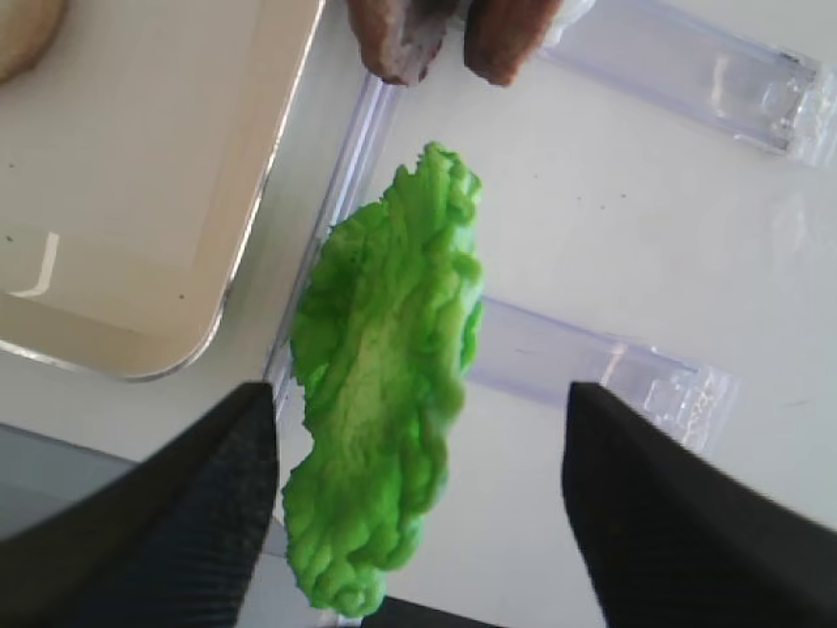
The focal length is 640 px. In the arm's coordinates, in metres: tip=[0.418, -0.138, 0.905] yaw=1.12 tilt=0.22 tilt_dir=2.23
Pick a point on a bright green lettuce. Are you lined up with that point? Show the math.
Bright green lettuce: pixel (370, 343)
Spot straight below the gripper: (419, 424)
Error right in the image ≈ -0.008 m
Error up in the image ≈ 0.000 m
Image right, in the arm's axes = (cos(yaw), sin(yaw)) = (cos(1.12), sin(1.12)) = (0.436, 0.900)
Image up, in the arm's axes = (-sin(yaw), cos(yaw)) = (-0.900, 0.436)
Move = error right * image right + error up * image up = -0.008 * (0.436, 0.900) + 0.000 * (-0.900, 0.436) = (-0.003, -0.007) m
Goal = tip + move = (0.418, -0.138) + (-0.003, -0.007) = (0.415, -0.145) m
Length of the move = sqrt((-0.003)^2 + (-0.007)^2) = 0.008 m
Lined up (within 0.02 m)? 0.008 < 0.02, so yes
